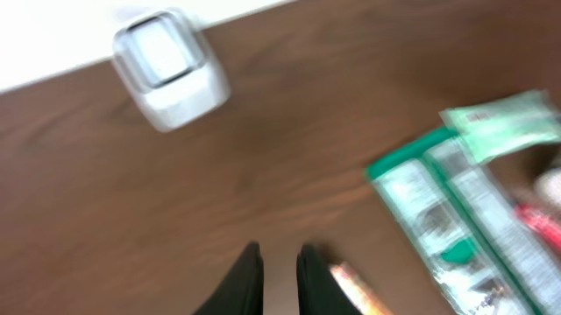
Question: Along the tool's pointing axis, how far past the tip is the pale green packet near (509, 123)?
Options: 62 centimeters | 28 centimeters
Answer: 28 centimeters

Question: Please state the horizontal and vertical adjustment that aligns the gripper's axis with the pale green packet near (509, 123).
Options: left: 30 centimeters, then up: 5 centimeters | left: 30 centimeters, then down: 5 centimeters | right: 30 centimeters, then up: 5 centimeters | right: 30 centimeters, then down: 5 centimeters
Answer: right: 30 centimeters, then down: 5 centimeters

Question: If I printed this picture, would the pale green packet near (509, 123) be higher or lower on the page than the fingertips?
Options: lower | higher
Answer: higher

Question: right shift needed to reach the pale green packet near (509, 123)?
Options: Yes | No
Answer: Yes

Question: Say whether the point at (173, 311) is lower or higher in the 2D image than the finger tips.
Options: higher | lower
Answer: lower

